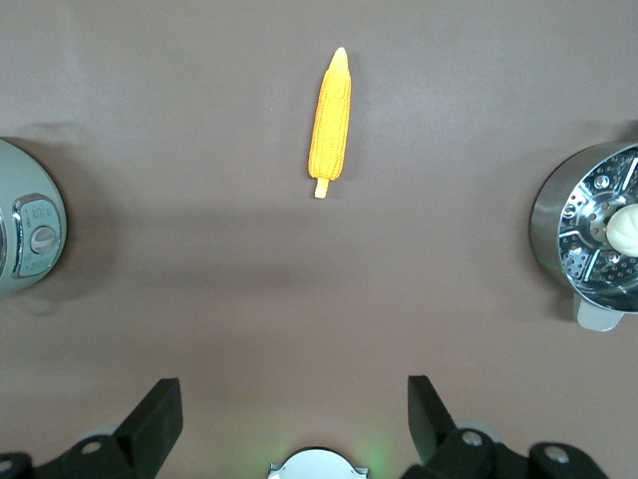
the point at (390, 427) camera distance - 0.679m
depth to the point at (224, 288) - 0.637m
the point at (82, 346) observed depth - 0.674m
the point at (302, 273) depth - 0.625m
the point at (585, 17) depth value - 0.525m
the point at (43, 100) depth - 0.587m
